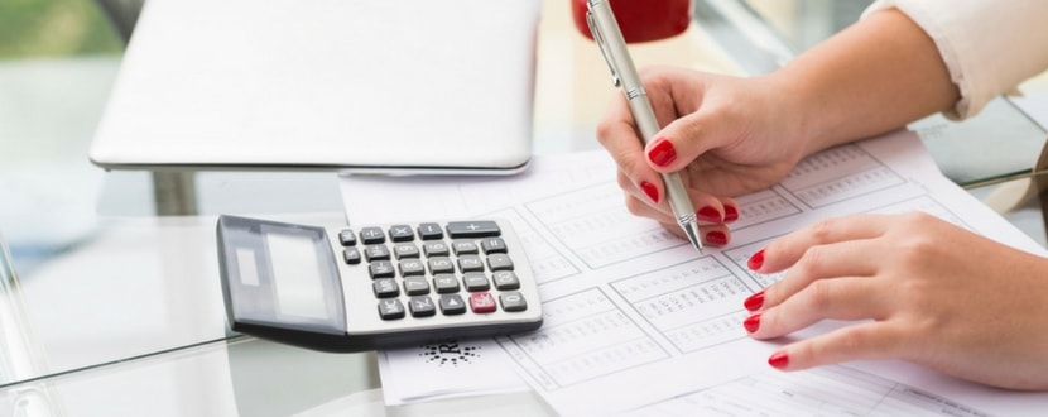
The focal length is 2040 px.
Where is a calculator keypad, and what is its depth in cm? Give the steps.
Location: (436, 268)
Edges: (342, 255), (519, 281)
Size in the image = √((519 − 342)² + (281 − 255)²) = 179 px
Actual size ≈ 8.0 cm
Depth = focal length × actual size / size in the image = 2040 × 8.0 / 179 = 91.2 cm
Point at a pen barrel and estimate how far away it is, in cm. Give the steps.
Location: (649, 134)
Edges: (629, 84), (687, 220)
Size in the image = √((687 − 629)² + (220 − 84)²) = 148 px
Actual size ≈ 7.0 cm
Depth = focal length × actual size / size in the image = 2040 × 7.0 / 148 = 96.5 cm
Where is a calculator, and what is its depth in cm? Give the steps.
Location: (374, 283)
Edges: (222, 278), (535, 286)
Size in the image = √((535 − 222)² + (286 − 278)²) = 313 px
Actual size ≈ 13.8 cm
Depth = focal length × actual size / size in the image = 2040 × 13.8 / 313 = 89.9 cm
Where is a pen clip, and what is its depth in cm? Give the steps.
Location: (602, 47)
Edges: (587, 10), (619, 85)
Size in the image = √((619 − 587)² + (85 − 10)²) = 82 px
Actual size ≈ 3.9 cm
Depth = focal length × actual size / size in the image = 2040 × 3.9 / 82 = 97.0 cm
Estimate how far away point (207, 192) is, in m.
1.005
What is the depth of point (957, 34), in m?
1.031
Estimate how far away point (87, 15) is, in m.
1.189
